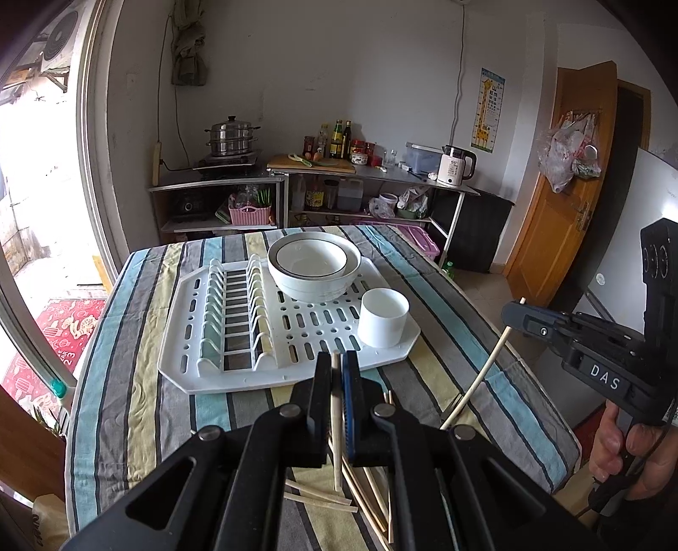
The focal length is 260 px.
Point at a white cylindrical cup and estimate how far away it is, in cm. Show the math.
Position in the image: (384, 308)
Edge pixels: (379, 347), (387, 288)
Size in the image = √((387 − 379)² + (347 − 288)²) = 60 px
True size ≈ 8.9 cm
Depth = focal length × true size ÷ size in the image = 260 × 8.9 ÷ 60 = 38.6 cm
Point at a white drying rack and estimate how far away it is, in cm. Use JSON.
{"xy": [222, 304], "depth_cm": 41.2}
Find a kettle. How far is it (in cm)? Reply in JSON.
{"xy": [453, 161], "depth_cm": 119.4}
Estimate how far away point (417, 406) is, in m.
0.31
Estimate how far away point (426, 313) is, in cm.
45.8
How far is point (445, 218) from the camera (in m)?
1.60
